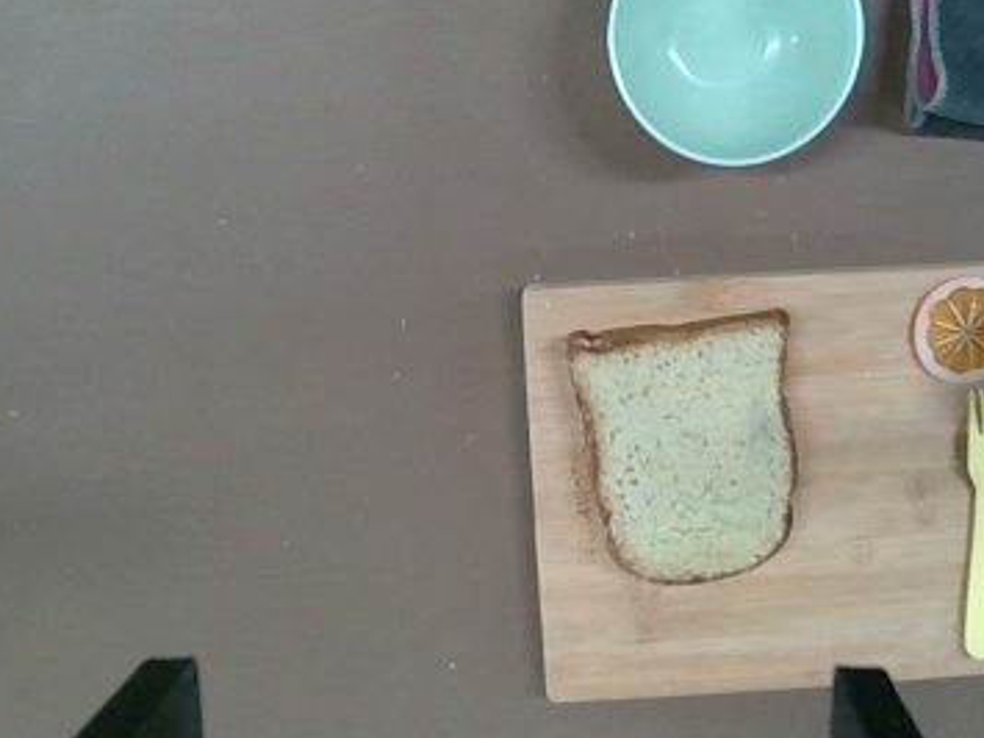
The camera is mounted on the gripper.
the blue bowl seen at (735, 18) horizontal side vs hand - Right.
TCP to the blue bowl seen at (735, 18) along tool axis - 393 millimeters.
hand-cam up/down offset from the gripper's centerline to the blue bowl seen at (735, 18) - Up by 157 millimeters.
